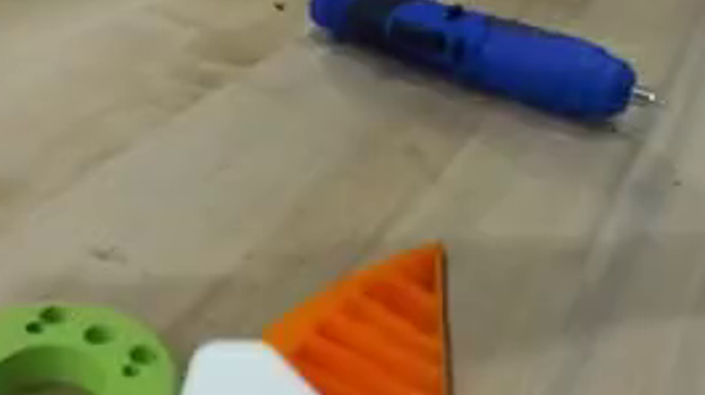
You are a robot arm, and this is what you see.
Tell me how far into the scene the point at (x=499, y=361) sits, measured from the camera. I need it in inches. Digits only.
15.8
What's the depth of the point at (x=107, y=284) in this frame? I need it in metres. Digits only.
0.413
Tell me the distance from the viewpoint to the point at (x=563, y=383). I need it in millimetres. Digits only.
395
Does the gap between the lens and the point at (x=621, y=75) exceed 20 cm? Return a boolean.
true
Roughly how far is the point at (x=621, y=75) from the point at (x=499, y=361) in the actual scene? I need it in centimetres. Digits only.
23.7
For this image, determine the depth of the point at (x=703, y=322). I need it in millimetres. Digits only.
440
